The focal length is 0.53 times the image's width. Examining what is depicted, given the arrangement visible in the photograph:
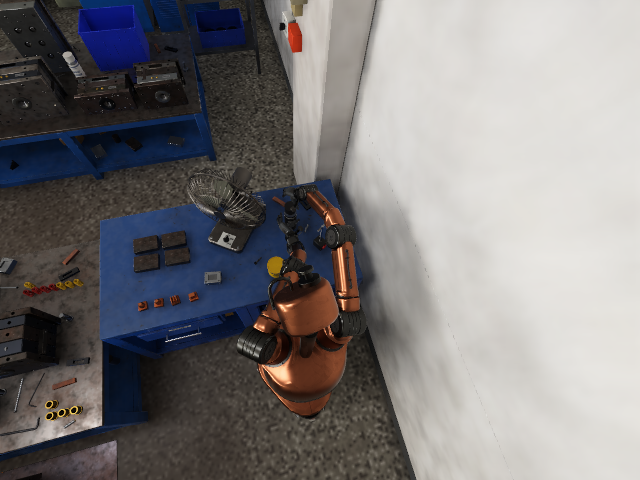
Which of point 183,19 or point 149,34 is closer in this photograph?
point 183,19

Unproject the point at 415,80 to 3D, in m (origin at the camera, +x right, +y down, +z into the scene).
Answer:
(0.306, -0.512, 1.111)

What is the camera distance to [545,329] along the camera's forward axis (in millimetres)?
790

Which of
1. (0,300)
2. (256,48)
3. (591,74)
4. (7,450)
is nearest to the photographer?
(591,74)

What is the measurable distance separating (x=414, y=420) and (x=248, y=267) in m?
1.180

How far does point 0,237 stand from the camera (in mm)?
2573

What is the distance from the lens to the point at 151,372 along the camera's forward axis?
7.354ft

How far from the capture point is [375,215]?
1738 mm

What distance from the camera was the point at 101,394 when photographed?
167.4 centimetres

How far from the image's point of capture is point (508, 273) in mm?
872

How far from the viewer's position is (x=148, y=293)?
1.742m

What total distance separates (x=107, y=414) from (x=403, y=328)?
4.901ft

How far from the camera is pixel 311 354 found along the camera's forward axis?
1393 mm

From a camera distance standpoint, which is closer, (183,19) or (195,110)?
(195,110)

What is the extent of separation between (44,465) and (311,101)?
2540 millimetres

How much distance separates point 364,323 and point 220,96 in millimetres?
2888

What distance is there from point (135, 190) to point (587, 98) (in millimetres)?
2977

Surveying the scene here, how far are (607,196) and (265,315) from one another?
102.5cm

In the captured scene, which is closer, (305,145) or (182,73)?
(305,145)

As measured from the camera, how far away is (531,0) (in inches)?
25.75

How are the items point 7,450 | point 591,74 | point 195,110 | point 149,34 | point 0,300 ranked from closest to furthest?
point 591,74 < point 7,450 < point 0,300 < point 195,110 < point 149,34

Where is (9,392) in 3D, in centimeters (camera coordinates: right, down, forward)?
(-148.2, 72.8, 165.2)

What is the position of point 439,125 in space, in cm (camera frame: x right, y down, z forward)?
(35.6, -34.1, 103.3)
